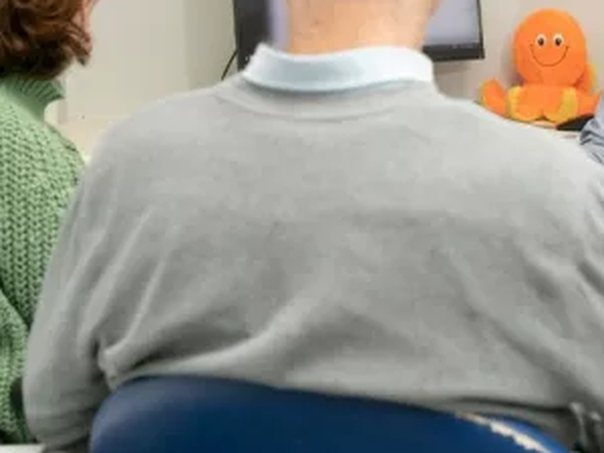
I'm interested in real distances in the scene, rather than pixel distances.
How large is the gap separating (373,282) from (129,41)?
233cm

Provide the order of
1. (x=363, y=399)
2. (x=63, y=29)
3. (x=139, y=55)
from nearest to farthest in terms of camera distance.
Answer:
(x=363, y=399), (x=63, y=29), (x=139, y=55)

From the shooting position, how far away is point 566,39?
9.47 ft

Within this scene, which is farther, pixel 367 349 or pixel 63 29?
pixel 63 29

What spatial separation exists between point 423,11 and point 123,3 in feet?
7.19

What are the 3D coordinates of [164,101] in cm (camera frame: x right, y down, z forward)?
(-11, -10, 104)

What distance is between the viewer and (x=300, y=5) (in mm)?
1034

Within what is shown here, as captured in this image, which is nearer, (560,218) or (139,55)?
(560,218)

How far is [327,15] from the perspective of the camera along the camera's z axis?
1019mm

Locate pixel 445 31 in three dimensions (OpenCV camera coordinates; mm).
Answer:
(328, -446, 2914)

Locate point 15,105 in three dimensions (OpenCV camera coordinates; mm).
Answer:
(-347, -147, 1597)

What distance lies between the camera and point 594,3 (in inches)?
119

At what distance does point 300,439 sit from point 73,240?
0.29 m

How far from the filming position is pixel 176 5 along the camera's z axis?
3.12 m

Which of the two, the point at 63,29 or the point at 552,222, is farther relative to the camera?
the point at 63,29

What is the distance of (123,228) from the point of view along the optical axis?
1.02 metres

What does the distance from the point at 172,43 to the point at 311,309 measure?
2.29 meters

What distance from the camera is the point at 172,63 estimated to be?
3153 mm

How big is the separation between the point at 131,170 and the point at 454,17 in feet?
6.58

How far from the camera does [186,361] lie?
3.19 ft

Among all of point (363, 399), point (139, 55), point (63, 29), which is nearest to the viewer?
point (363, 399)

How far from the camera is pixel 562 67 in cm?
289

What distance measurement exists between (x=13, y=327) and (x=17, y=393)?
0.35ft
